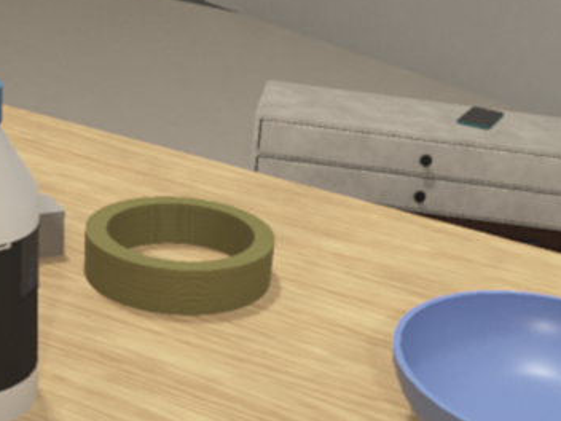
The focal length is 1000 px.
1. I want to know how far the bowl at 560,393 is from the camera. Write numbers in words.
four hundred thirty-eight millimetres
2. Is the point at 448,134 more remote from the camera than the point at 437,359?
yes
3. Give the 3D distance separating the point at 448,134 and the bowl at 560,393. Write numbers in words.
one thousand seven hundred fifty-four millimetres
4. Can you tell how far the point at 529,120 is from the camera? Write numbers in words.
two thousand three hundred fifty millimetres
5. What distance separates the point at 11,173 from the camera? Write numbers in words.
three hundred fifty-eight millimetres
